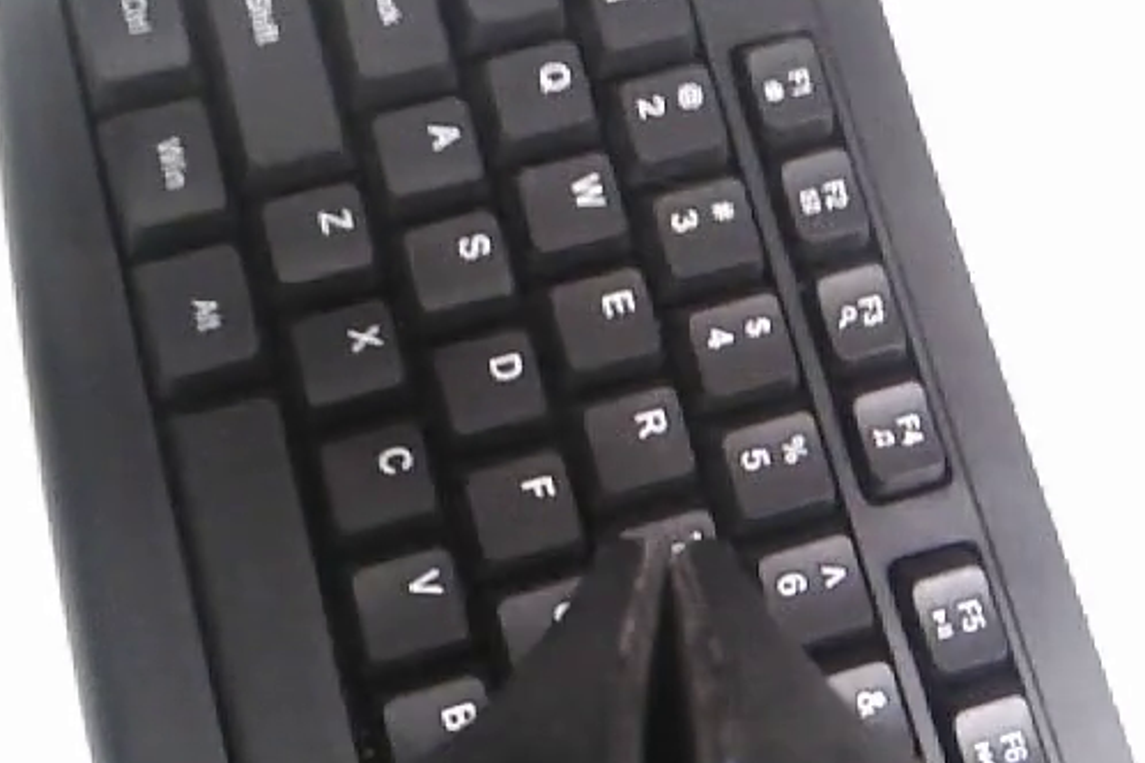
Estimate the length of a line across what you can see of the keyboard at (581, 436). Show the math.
Actual span ≈ 14.4 cm
Endpoints: (52, 528), (997, 364)
Span in the image = sqrt((997 - 52)^2 + (528 - 364)^2) = 959 px
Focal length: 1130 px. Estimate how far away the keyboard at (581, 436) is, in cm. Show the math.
Depth = focal length * actual span / span in the image = 1130 * 14.4 / 959 = 17.0 cm
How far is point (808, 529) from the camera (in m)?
0.17
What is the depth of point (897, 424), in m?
0.17
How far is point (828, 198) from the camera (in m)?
0.17
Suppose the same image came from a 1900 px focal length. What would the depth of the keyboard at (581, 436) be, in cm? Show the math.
Depth = focal length * actual span / span in the image = 1900 * 14.4 / 959 = 28.5 cm
